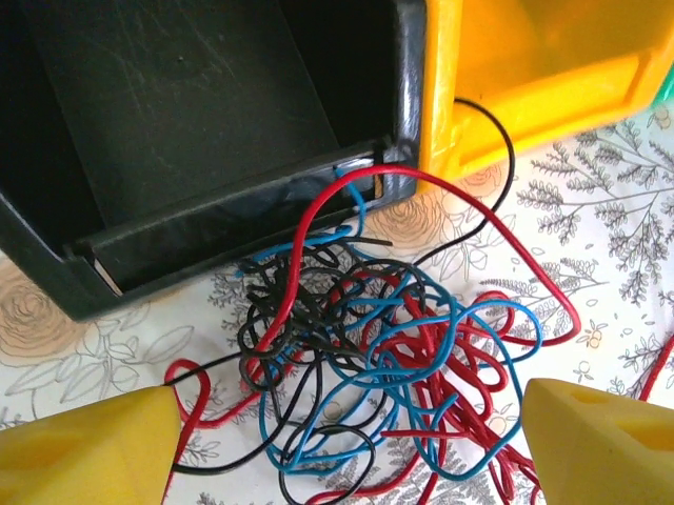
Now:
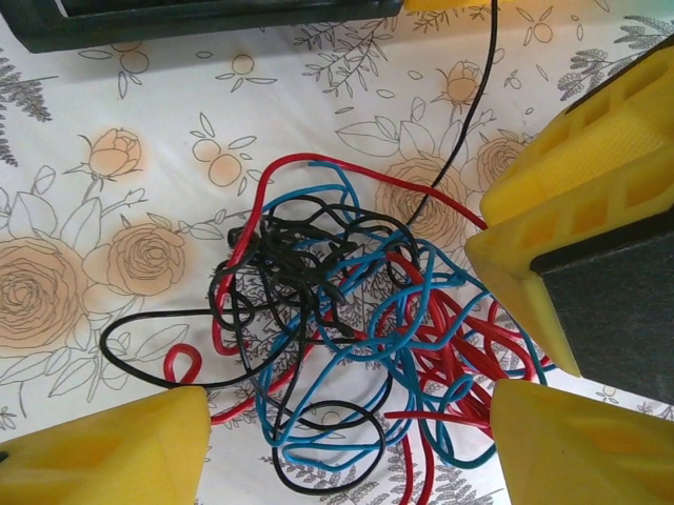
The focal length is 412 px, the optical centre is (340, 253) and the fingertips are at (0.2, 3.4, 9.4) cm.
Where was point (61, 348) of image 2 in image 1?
[72, 355]
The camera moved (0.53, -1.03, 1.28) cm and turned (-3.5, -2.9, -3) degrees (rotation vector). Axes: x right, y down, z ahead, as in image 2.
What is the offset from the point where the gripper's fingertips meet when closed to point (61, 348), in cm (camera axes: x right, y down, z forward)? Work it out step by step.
Match in image 1: (72, 355)
Lens distortion: small
Without the rotation = (72, 355) rotated by (3.5, 2.9, 3) degrees = (100, 313)
Shift in x = 100 - 61 = 39 px
Pixels from centre = 100 - 340 = -240 px
Depth = (focal length * move right - pixels from centre * move ahead) / shift = (412 * 0.53 - (-240) * 1.28) / 39 = (218.36 - (-307.2)) / 39 = 525.56 / 39 = 13.5 cm
Right of the camera: about -9.3 cm
Down from the camera: about 3.2 cm
Offset = (right, down, depth) - fingertips = (-9.3, 3.2, 13.5) - (0.2, 3.4, 9.4) = (-9.5, -0.2, 4.1) cm
Between the fingers? no
